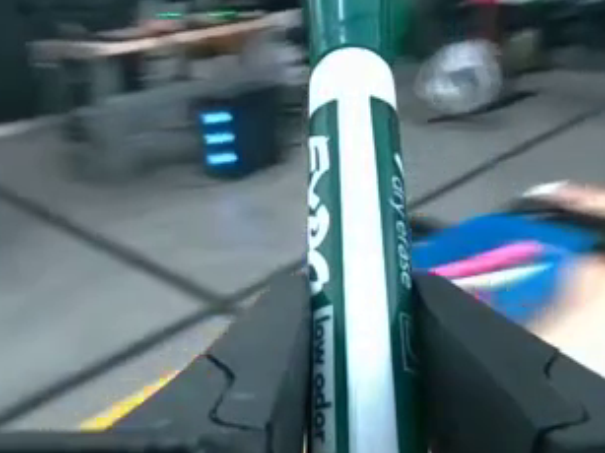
When you look at this photo, can you tell me which of the two, the green-capped marker near (349, 209) or pixel (533, 121), is positioned farther away from the camera that took it? Use a full sentence.
When the green-capped marker near (349, 209) and pixel (533, 121) are compared by camera distance, the farther is pixel (533, 121).
Say the depth of pixel (296, 351). Use a full sentence.
In this image, the depth of pixel (296, 351) is roughly 7.9 centimeters.
Is pixel (481, 8) or is pixel (225, 174) the farther one from the camera? Use a full sentence.
Of pixel (481, 8) and pixel (225, 174), the one with the larger depth is pixel (481, 8).
Pixel (477, 450) closer than 4 centimeters to the lens? Reply YES or NO.
NO
Tell me the distance between the green-capped marker near (349, 209) and pixel (481, 8). Use a full sentence.
The green-capped marker near (349, 209) and pixel (481, 8) sit about 500.4 centimeters from each other.
What's the z-distance of pixel (284, 396) from the camera? Tell me briefly.
In camera coordinates, pixel (284, 396) has a depth of 6.8 centimeters.
